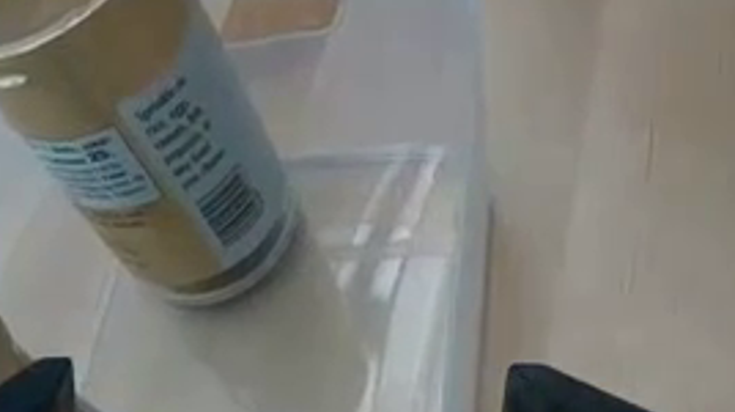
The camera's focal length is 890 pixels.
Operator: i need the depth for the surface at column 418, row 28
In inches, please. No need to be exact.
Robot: 13 in.
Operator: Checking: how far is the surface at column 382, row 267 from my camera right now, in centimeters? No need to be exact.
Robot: 27 cm.
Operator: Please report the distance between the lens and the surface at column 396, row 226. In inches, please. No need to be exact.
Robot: 11 in.
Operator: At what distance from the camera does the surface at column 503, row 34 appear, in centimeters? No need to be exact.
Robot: 32 cm.
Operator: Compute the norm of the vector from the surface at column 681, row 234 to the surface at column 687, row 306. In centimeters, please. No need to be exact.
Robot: 2 cm.
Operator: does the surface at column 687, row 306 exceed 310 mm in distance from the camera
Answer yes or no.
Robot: No.
